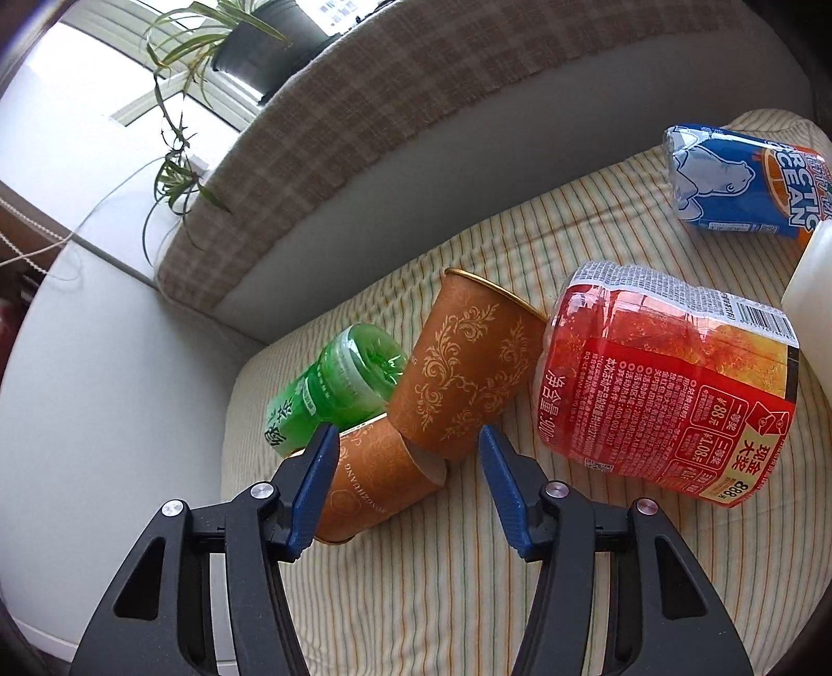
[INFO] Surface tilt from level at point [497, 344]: 49 degrees
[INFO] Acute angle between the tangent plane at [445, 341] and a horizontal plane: 16 degrees
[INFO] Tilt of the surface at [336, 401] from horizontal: 31 degrees
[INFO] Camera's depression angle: 45 degrees
